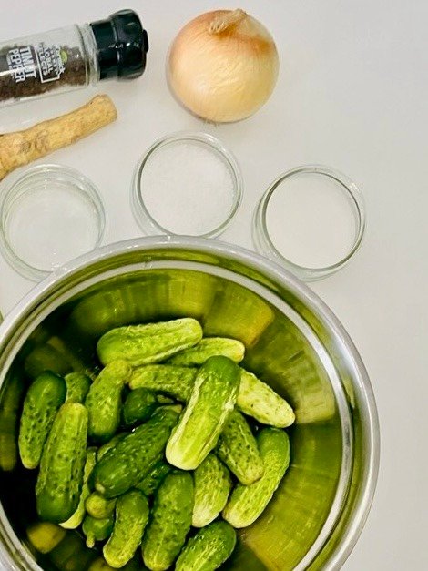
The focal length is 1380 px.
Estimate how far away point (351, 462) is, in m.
0.735
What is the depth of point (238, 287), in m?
0.748
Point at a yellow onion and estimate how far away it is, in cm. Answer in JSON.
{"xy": [223, 66], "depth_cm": 77.9}
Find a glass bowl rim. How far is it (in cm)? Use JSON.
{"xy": [270, 247], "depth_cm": 81.1}
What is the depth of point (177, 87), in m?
0.800
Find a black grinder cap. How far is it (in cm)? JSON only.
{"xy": [120, 45], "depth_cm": 78.7}
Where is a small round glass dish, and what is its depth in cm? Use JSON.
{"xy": [310, 221], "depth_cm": 83.9}
